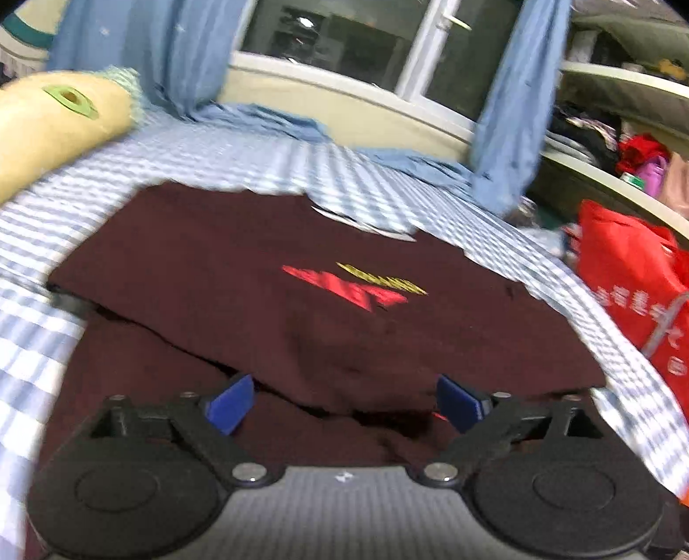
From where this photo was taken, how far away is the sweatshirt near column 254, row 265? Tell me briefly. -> The depth is 32.1 cm.
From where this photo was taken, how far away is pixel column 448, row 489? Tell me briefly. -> The depth is 5.2 cm.
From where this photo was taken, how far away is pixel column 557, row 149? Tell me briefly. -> The depth is 110.1 cm.
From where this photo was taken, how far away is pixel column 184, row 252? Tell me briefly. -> The depth is 29.1 cm.
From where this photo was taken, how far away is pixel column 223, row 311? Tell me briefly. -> The depth is 23.9 cm.
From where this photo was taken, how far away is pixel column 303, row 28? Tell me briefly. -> The depth is 113.3 cm.
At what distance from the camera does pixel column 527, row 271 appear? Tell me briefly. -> 67.7 cm or so.
